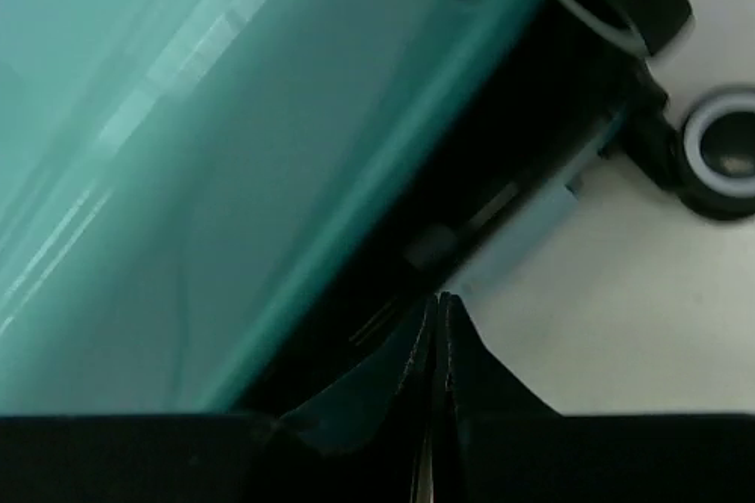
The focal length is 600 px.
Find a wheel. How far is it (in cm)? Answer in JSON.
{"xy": [740, 144], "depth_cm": 28.8}
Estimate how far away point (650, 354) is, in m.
0.309
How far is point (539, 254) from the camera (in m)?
0.335
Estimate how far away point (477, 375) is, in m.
0.093
